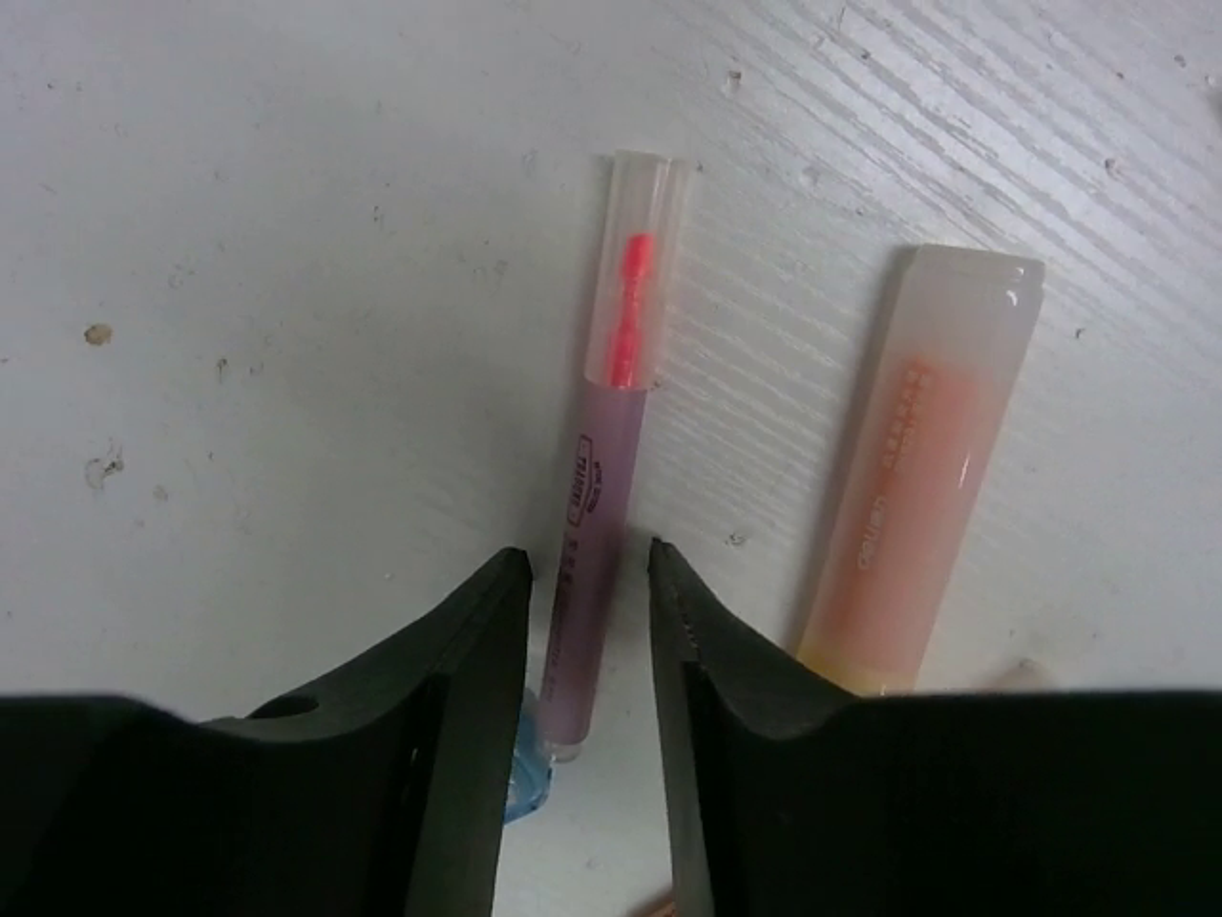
Determine the physical width of the pink pen at pixel (646, 182). In mm, please. Return JSON.

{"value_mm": 11}

Need the pink pen at pixel (646, 182)'s length. In mm, please. Return JSON.

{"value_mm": 121}

What's the distance from my viewpoint to the pink pen at pixel (646, 182)? In mm, please. Return JSON.

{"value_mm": 126}

